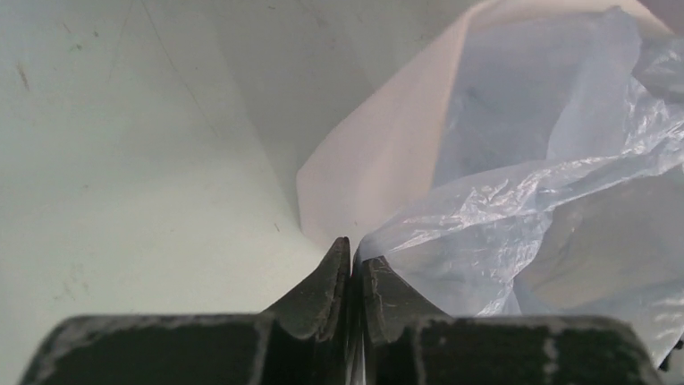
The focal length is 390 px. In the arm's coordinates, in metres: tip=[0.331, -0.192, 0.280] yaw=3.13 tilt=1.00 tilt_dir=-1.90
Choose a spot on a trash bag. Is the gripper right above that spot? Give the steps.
Trash bag: at (576, 260)
Spot straight below the gripper: (242, 228)
Gap right in the picture ≈ 0.183 m
Gap up in the picture ≈ -0.019 m
Picture right, in the arm's axes = (cos(yaw), sin(yaw)) = (cos(3.13), sin(3.13)) = (-1.000, 0.012)
Picture up, in the arm's axes = (-sin(yaw), cos(yaw)) = (-0.012, -1.000)
Move = gap right × picture right + gap up × picture up = 0.183 × (-1.000, 0.012) + (-0.019) × (-0.012, -1.000) = (-0.183, 0.021) m
Goal = tip + move = (0.331, -0.192) + (-0.183, 0.021) = (0.148, -0.171) m
Distance to move = √((-0.183)² + 0.021²) = 0.184 m
Lined up (within 0.02 m)? 0.184 ≥ 0.02, so no
